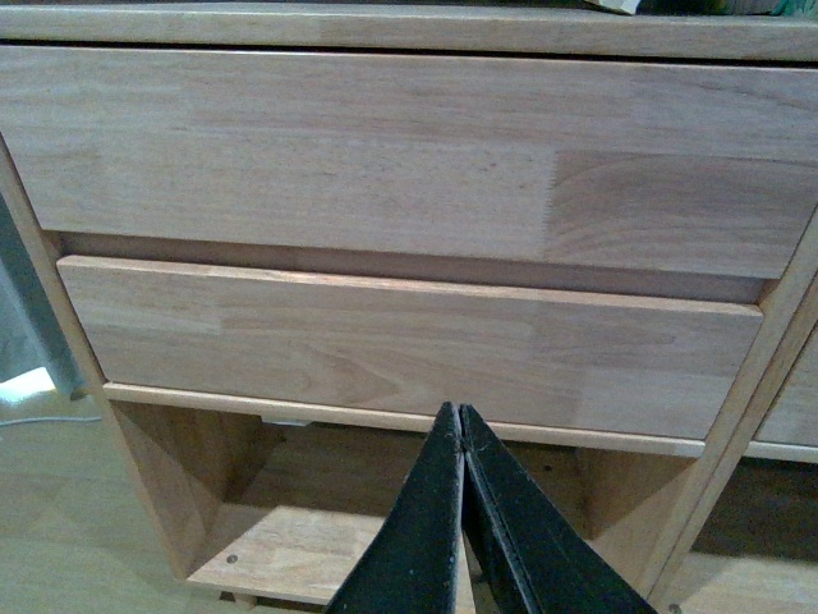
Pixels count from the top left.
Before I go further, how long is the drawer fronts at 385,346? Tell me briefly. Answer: Judging from the image, the drawer fronts at 385,346 is about 536 millimetres long.
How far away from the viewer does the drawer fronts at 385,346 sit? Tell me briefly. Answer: From where the picture was taken, the drawer fronts at 385,346 is about 409 millimetres away.
